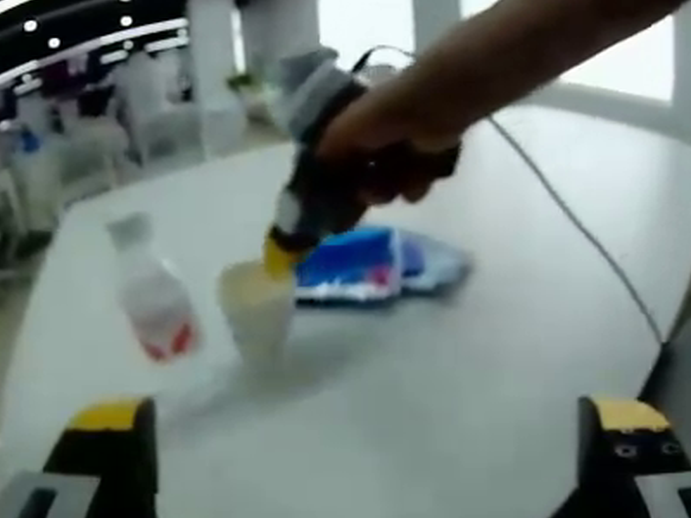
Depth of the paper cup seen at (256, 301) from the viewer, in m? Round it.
0.30 m.
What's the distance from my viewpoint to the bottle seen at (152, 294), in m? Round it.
Approximately 0.23 m.
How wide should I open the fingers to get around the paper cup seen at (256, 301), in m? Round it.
Around 0.06 m across.
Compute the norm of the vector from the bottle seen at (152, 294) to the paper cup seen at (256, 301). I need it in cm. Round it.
9 cm or so.
